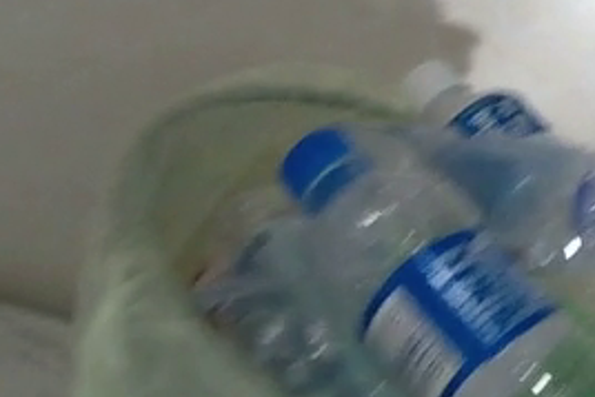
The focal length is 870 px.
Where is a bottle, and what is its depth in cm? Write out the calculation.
Location: (498, 364)
Opposite edges: (388, 373), (506, 255)
Size in pixels = sqrt((506 - 388)^2 + (373 - 255)^2) = 167 px
Real size: about 5.4 cm
Depth = focal length * real size / size in pixels = 870 * 5.4 / 167 = 28.1 cm
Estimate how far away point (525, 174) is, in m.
0.32
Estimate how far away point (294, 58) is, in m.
0.56
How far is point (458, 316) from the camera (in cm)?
26.8
